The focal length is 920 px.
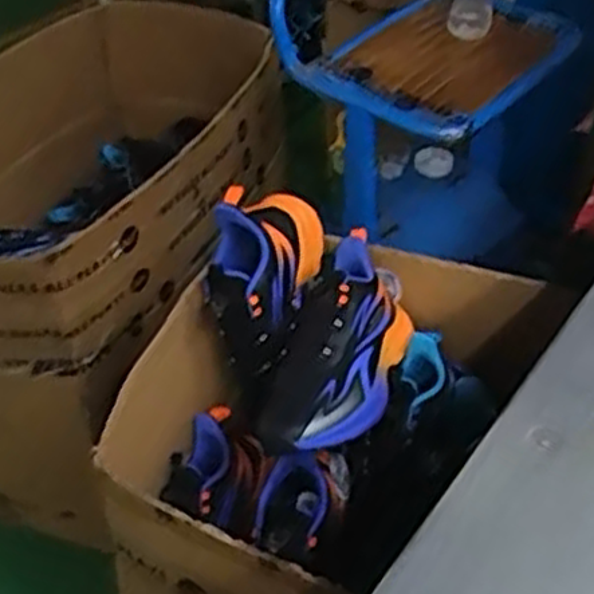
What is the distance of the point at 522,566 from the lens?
501 millimetres

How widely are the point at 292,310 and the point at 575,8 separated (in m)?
0.737

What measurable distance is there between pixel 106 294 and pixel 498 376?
1.546 ft

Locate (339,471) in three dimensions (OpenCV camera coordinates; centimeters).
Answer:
(4.4, 17.6, 93.9)

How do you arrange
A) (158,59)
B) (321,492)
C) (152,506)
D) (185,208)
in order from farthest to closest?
1. (158,59)
2. (185,208)
3. (321,492)
4. (152,506)

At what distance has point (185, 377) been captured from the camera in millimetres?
980

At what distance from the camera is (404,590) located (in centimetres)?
49.2

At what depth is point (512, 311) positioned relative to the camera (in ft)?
3.116

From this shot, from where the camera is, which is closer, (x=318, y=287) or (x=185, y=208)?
(x=318, y=287)

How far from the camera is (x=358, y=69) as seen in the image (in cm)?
133.8

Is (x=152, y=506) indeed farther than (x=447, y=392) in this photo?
No

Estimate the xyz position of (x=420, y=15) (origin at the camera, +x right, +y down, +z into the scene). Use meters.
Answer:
(0.204, -0.466, 1.498)

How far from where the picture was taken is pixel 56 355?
109.2 cm

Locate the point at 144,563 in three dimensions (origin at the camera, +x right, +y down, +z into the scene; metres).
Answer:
(-0.133, 0.233, 0.819)

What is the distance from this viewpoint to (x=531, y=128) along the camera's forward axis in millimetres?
1511

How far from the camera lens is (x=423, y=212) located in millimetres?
1602

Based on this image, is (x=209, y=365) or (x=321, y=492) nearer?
(x=321, y=492)

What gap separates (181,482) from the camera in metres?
0.953

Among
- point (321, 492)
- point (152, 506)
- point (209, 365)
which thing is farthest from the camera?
point (209, 365)

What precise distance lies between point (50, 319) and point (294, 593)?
499 millimetres

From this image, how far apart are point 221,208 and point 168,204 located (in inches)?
10.04

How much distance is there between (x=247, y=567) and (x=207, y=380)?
0.305m

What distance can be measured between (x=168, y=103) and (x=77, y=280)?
626 mm
